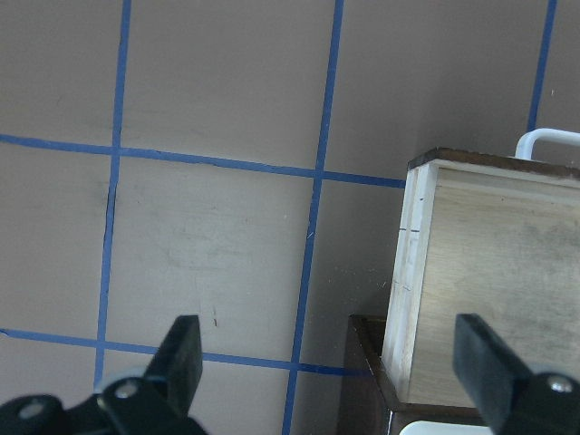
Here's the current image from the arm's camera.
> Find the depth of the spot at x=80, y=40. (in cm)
48
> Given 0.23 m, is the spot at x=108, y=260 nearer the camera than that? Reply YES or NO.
NO.
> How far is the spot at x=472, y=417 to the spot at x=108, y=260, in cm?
42
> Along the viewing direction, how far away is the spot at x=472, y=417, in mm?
308
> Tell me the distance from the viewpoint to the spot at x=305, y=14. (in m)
0.48
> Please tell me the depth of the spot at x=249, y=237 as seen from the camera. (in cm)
51
